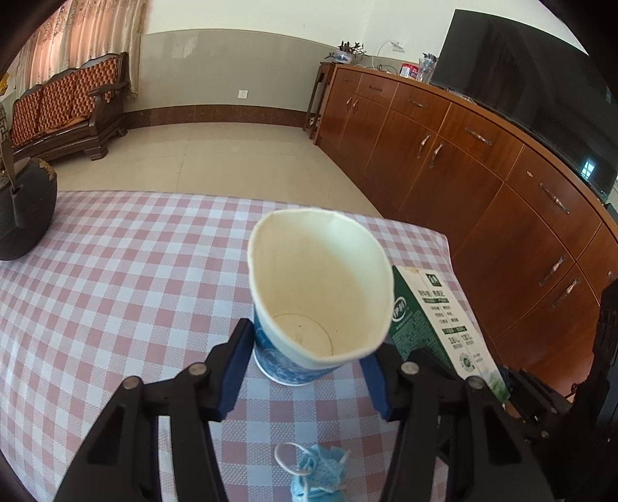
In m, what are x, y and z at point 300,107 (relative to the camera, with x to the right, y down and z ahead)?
(-0.017, -1.572, 2.014)

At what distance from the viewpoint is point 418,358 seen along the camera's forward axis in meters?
0.115

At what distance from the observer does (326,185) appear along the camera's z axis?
4.431 ft

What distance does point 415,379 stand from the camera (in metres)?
0.068

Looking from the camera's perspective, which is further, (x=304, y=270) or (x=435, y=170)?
(x=435, y=170)

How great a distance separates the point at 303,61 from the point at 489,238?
7.031 feet

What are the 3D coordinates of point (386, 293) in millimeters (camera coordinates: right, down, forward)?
(33, 12, 87)

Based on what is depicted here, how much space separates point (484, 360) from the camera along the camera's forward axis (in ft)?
0.387

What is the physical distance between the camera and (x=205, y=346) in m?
0.144

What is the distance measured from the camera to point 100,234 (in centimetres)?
18.4

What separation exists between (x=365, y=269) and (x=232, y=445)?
0.124m

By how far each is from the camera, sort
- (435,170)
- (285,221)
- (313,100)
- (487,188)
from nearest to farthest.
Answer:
(285,221)
(487,188)
(435,170)
(313,100)

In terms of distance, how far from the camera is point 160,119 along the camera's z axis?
1.645 meters

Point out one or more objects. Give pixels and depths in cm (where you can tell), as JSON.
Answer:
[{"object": "crumpled blue face mask", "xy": [317, 475]}, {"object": "black cast-iron kettle", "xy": [23, 216]}, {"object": "wooden sofa", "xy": [66, 116]}, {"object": "pink checked tablecloth", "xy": [116, 278], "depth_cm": 15.8}, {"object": "blue-patterned paper cup", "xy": [321, 294], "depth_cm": 12.5}]

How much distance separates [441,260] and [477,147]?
73.3 centimetres

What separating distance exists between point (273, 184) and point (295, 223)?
1.225 metres

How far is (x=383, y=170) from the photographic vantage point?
115.8cm

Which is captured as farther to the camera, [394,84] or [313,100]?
[313,100]
